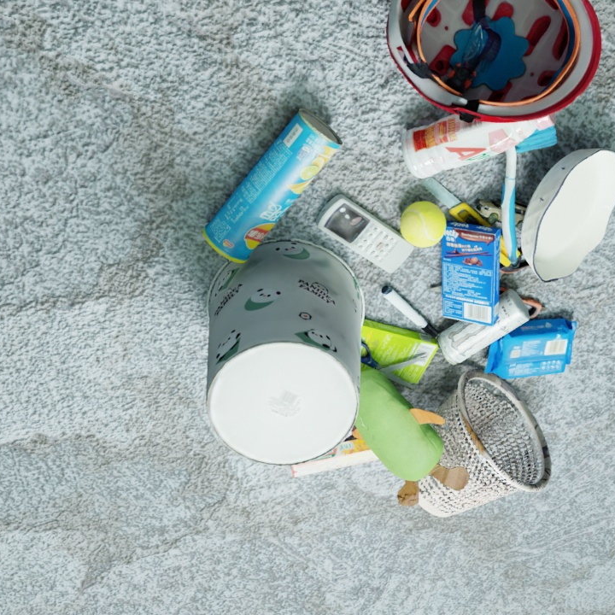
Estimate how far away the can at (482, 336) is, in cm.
124.4
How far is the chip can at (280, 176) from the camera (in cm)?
102.0
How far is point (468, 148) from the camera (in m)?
0.978
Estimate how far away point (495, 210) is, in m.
1.134
